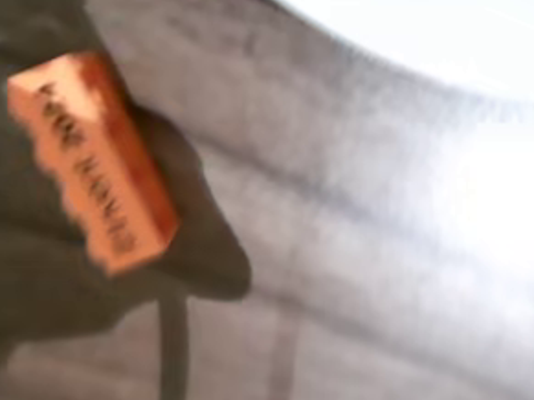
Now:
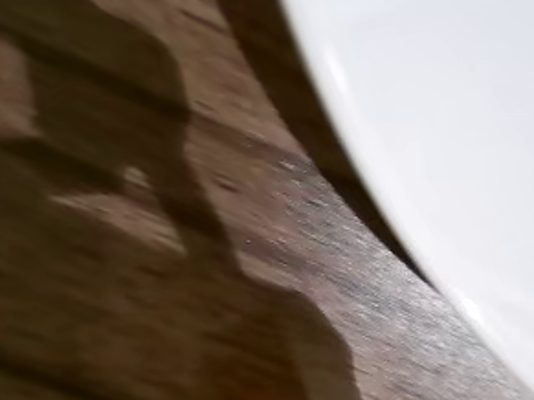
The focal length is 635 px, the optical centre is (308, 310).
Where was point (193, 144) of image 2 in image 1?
out of view
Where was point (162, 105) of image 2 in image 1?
out of view
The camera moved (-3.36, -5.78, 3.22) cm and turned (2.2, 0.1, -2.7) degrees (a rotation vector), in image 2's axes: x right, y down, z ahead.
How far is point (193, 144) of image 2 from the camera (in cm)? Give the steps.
Match in image 1: out of view, so can't triangulate
Depth ≈ 7.1 cm
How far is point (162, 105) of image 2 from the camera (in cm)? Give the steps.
Match in image 1: out of view, so can't triangulate
Depth ≈ 7.0 cm
